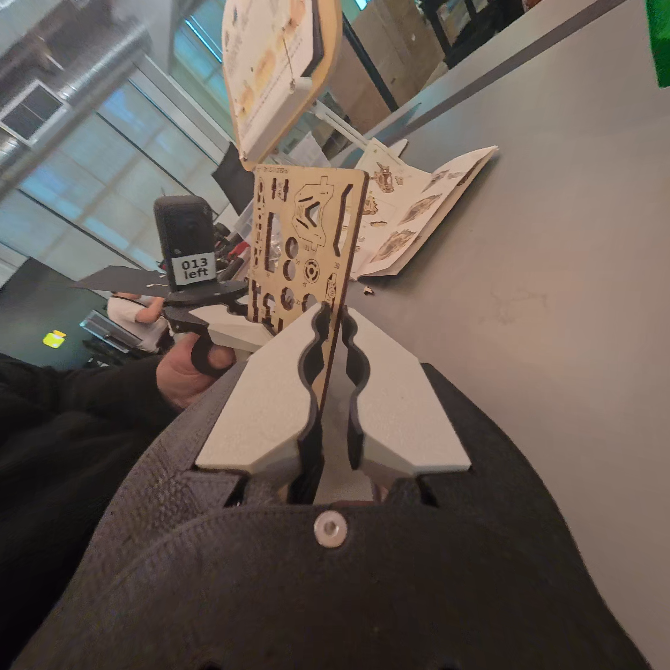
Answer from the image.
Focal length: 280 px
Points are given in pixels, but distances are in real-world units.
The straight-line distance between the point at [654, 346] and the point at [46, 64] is 559 centimetres.
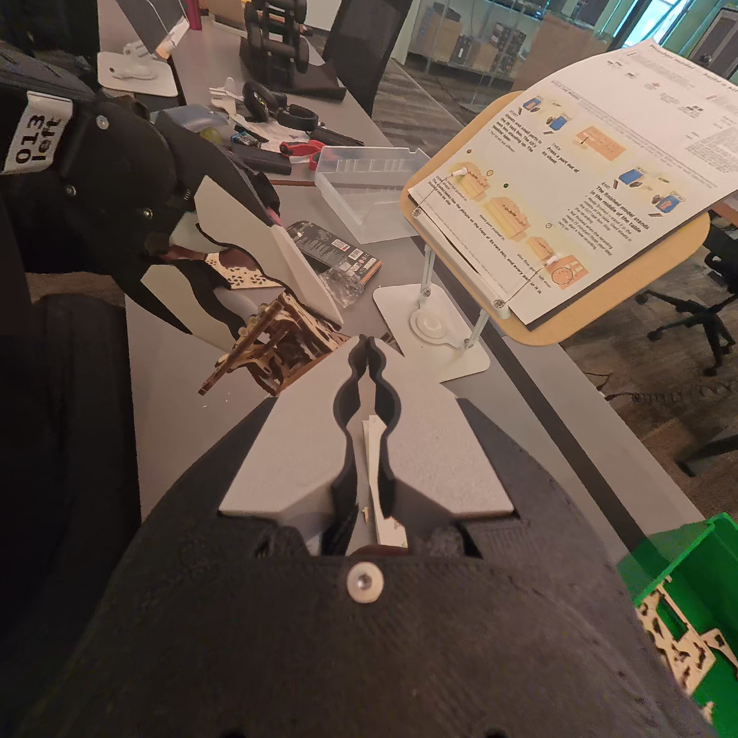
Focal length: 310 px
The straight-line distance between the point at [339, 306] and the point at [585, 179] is 39 centimetres.
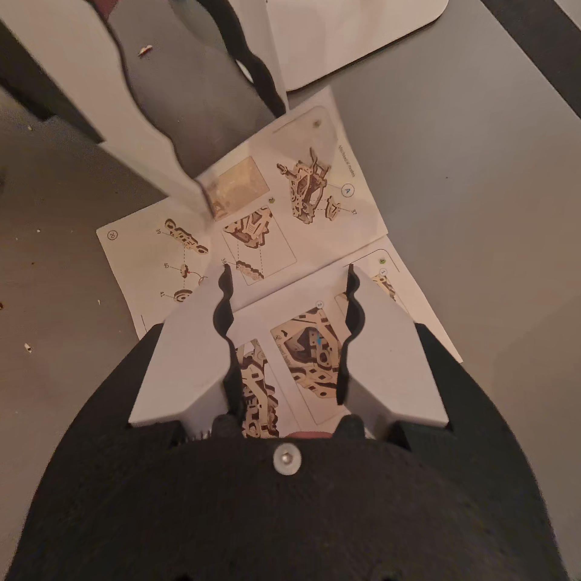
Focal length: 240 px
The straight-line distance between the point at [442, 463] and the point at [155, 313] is 15 centimetres.
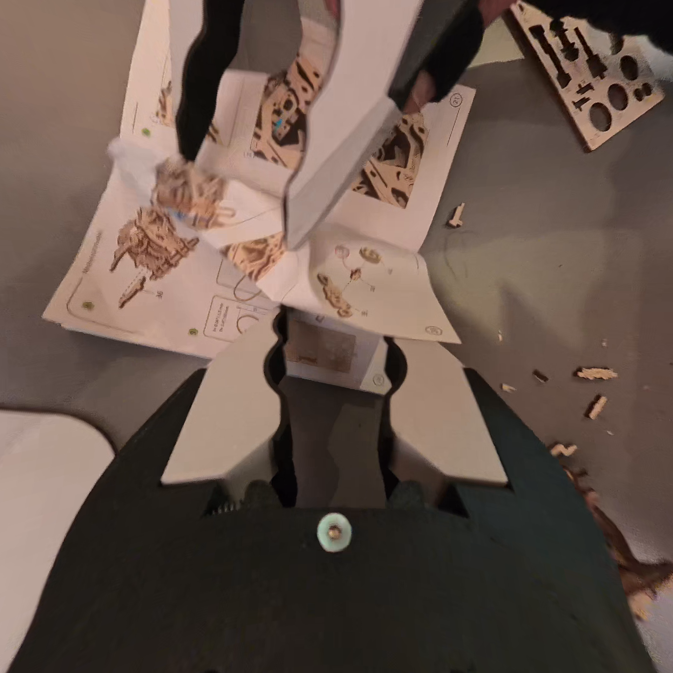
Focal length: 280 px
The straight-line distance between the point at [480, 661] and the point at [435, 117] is 23 centimetres.
